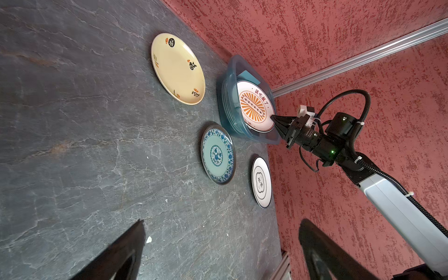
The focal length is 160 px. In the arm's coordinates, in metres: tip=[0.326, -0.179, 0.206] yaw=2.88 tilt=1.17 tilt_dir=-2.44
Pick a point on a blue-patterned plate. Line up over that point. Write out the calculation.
Blue-patterned plate: at (217, 144)
Where the gripper would land: (95, 220)
Gap right in the picture ≈ 0.241 m
Gap up in the picture ≈ 0.167 m
Picture right, in the arm's axes = (cos(yaw), sin(yaw)) = (cos(2.88), sin(2.88)) = (-0.966, 0.259)
Picture up, in the arm's axes = (-sin(yaw), cos(yaw)) = (-0.259, -0.966)
Move = gap right · picture right + gap up · picture up = 0.241 · (-0.966, 0.259) + 0.167 · (-0.259, -0.966) = (-0.276, -0.099) m
Goal = tip + move = (0.326, -0.179) + (-0.276, -0.099) = (0.050, -0.278) m
Length of the move = √((-0.276)² + (-0.099)²) = 0.293 m
Lined up before moving (within 0.02 m)? 0.293 ≥ 0.02, so no
